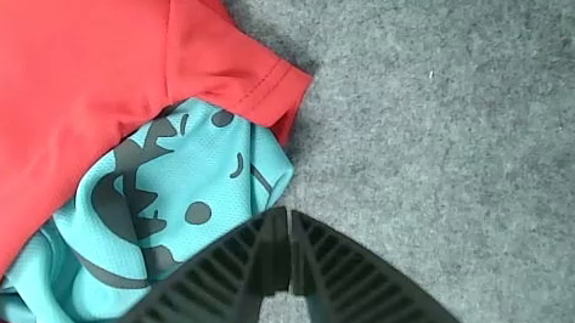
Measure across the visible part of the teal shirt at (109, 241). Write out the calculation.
Actual size ~ 12.4 cm
Edge pixels: (6, 322), (258, 125)
Size in the image = sqrt((258 - 6)**2 + (322 - 125)**2) = 320 px
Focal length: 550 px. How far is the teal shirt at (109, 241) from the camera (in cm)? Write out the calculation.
Distance = focal length * actual size / size in the image = 550 * 12.4 / 320 = 21.3 cm
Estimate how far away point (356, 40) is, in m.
0.247
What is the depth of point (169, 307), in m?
0.094
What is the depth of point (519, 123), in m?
0.247
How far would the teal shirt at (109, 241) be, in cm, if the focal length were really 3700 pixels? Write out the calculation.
Distance = focal length * actual size / size in the image = 3700 * 12.4 / 320 = 143.4 cm
